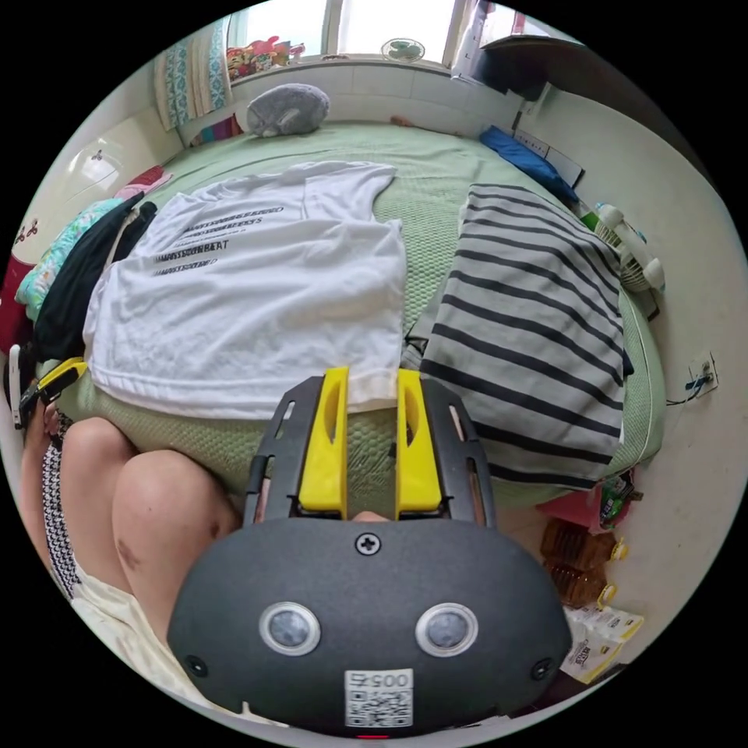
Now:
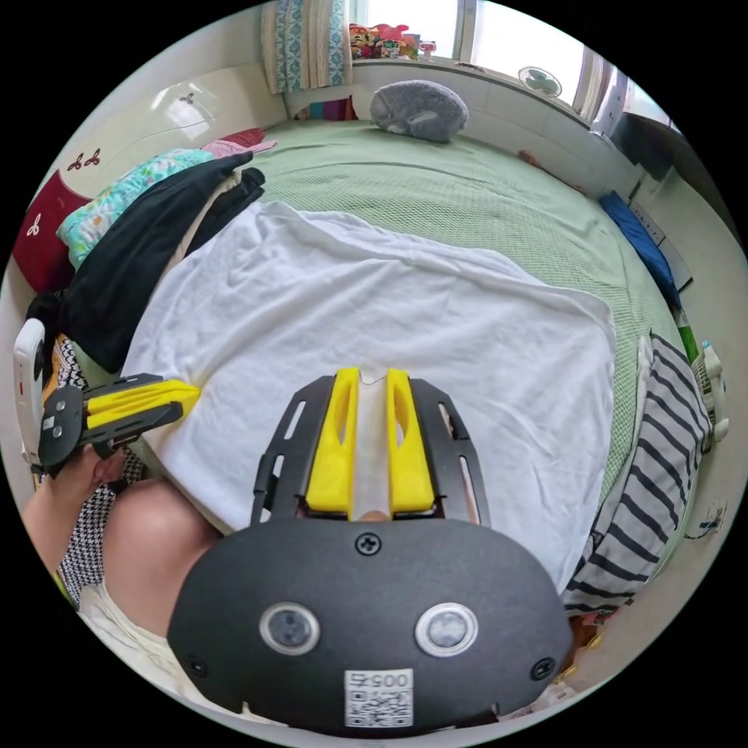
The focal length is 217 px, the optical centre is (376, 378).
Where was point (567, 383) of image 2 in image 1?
[335, 235]
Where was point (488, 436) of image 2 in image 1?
[257, 283]
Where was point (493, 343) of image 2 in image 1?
[270, 236]
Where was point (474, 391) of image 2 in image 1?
[250, 265]
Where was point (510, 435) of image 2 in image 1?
[275, 278]
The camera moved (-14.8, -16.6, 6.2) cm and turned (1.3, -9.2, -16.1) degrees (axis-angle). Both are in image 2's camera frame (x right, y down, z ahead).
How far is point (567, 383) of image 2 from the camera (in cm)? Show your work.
In image 1: (335, 235)
Lens distortion: too large to triangulate
Depth ≈ 16.0 cm
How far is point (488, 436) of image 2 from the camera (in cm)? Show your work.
In image 1: (257, 283)
Lens distortion: too large to triangulate
Depth ≈ 15.2 cm
